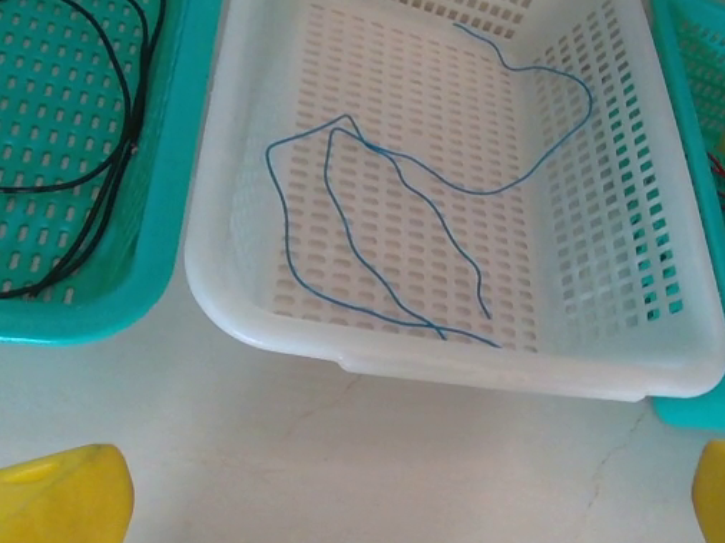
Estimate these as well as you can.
In which lateral direction, left or right, does the white basket at x=444, y=367 sit relative to the gripper?
Right, judging by the image.

How far does the hand have to reach forward to get level with the white basket at x=444, y=367 (mm)?
I'd say 111 millimeters.

